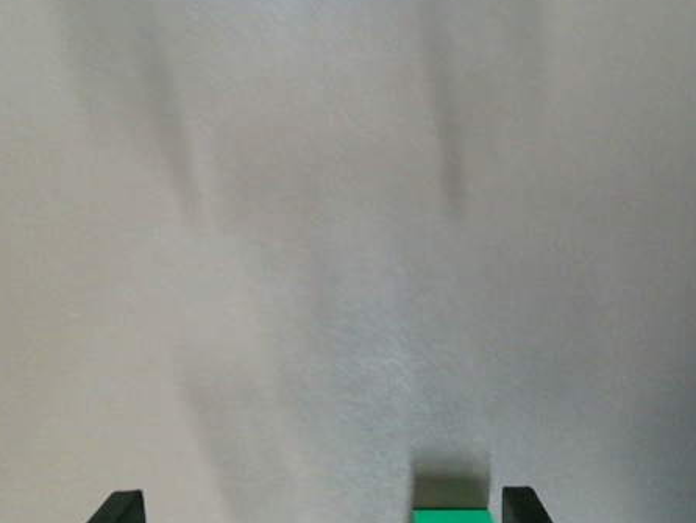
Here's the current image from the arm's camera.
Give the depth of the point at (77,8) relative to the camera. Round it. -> Looks like 8 in.
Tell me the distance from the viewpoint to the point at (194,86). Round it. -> The depth is 8 in.
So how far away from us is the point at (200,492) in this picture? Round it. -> Looks like 10 in.
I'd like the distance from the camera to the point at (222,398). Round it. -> About 10 in from the camera.
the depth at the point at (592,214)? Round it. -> Roughly 9 in.
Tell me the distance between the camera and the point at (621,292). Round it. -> I'd say 9 in.
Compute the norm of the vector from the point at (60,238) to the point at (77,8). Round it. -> Around 3 in.
